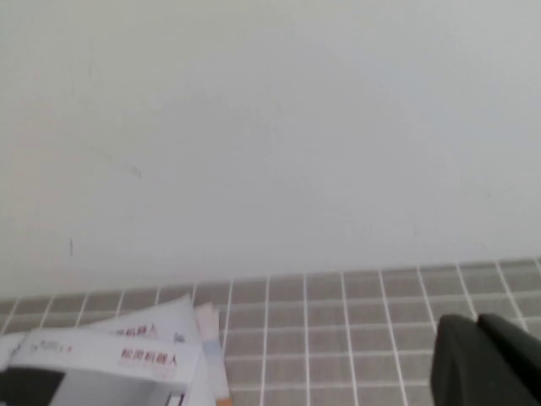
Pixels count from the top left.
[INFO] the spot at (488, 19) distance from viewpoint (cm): 43.9
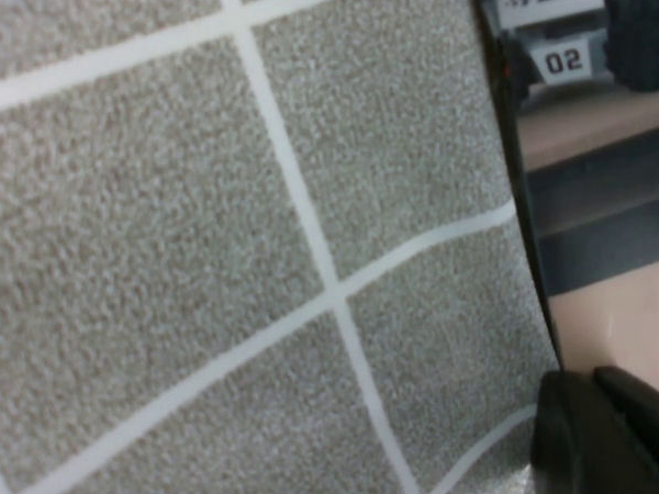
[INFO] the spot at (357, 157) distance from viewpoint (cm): 9.2
